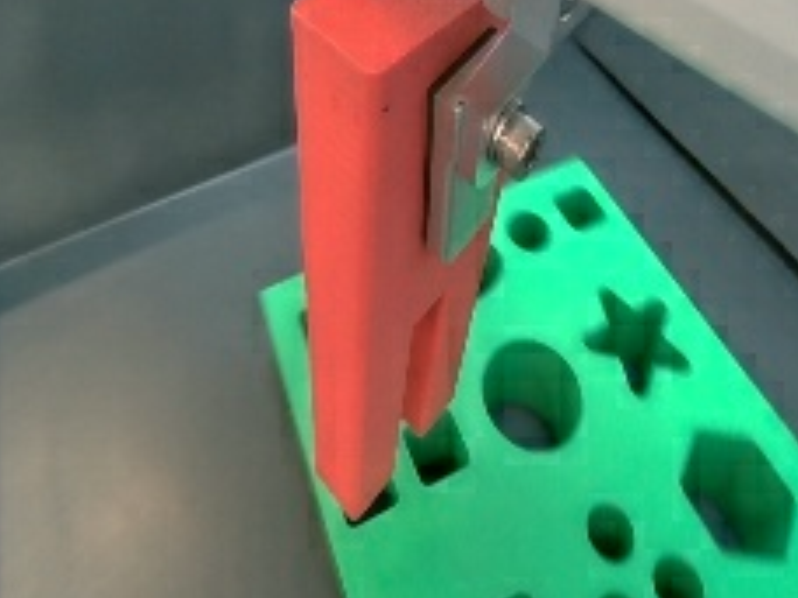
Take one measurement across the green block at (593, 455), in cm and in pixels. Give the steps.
True size: about 22.5 cm
Edges: (337, 563), (753, 388)
Size in pixels = sqrt((753 - 337)^2 + (563 - 388)^2) = 451 px
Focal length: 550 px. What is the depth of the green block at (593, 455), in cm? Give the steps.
Distance = focal length * true size / size in pixels = 550 * 22.5 / 451 = 27.4 cm
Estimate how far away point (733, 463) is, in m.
0.282
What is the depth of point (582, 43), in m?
0.525
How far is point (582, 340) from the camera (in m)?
0.302
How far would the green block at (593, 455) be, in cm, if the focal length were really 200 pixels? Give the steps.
Distance = focal length * true size / size in pixels = 200 * 22.5 / 451 = 10.0 cm
